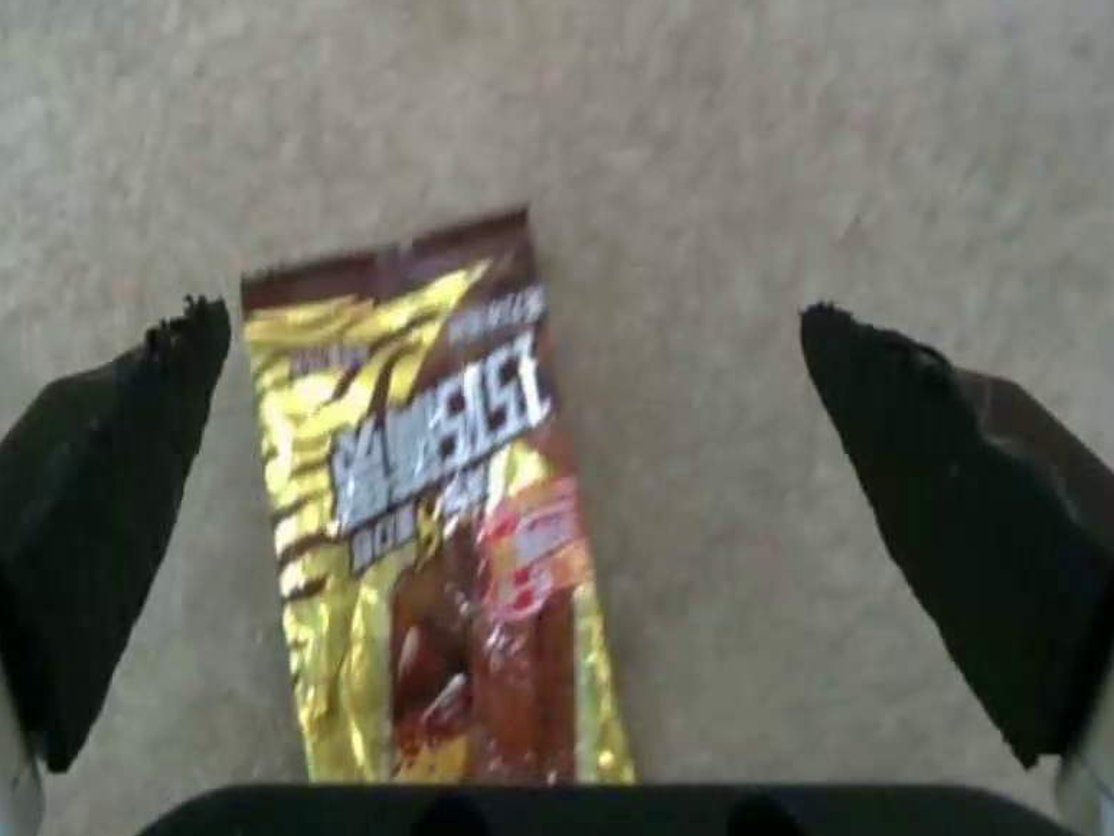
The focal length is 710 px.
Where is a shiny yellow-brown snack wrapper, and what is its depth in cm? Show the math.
Position in the image: (441, 613)
Opposite edges: (275, 550), (578, 495)
Span in the image = √((578 - 275)² + (550 - 495)²) = 308 px
Actual span ≈ 7.3 cm
Depth = focal length · actual span / span in the image = 710 · 7.3 / 308 = 16.8 cm
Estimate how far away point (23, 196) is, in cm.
22.3
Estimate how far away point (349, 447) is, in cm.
16.9
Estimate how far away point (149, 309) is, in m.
0.21
